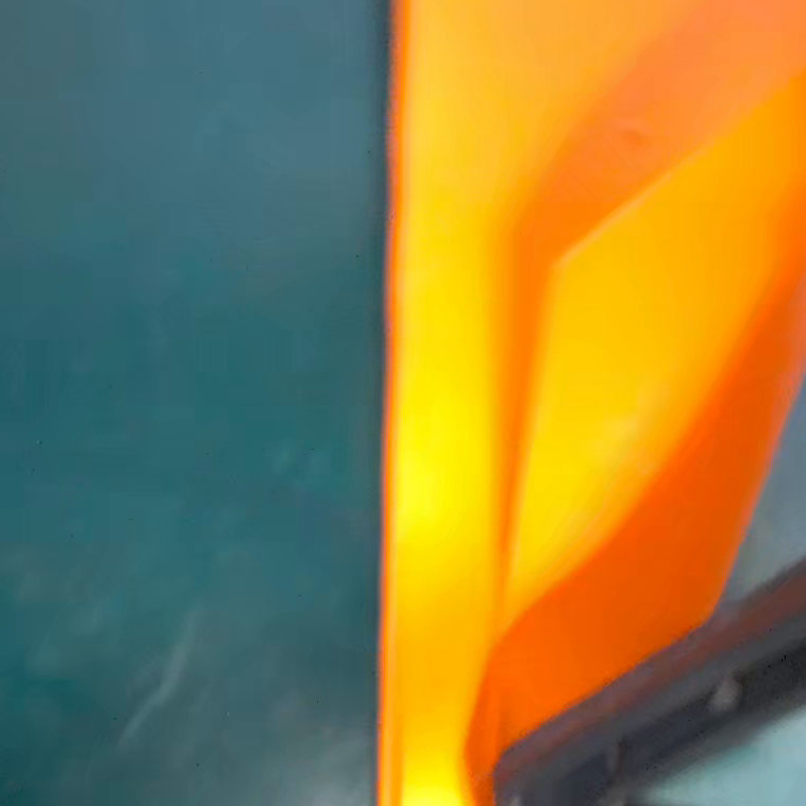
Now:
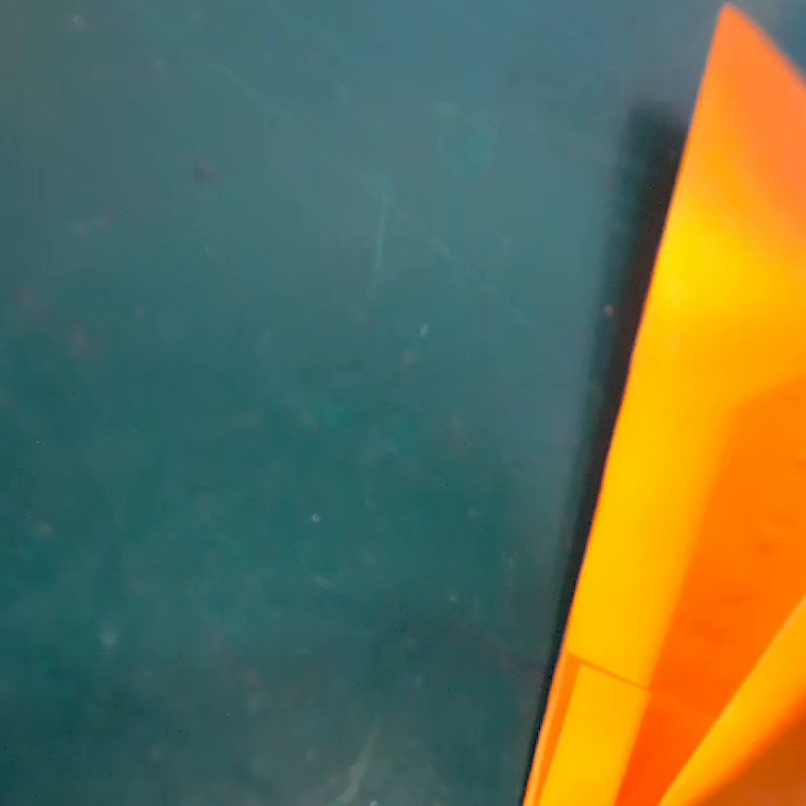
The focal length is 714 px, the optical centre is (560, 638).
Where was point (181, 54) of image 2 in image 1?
out of view
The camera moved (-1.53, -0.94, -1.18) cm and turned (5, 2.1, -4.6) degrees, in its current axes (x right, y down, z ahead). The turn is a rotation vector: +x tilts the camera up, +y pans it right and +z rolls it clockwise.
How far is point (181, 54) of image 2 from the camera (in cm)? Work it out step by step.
Same point in image 1: out of view, so can't triangulate
Depth by eye ≈ 7.5 cm
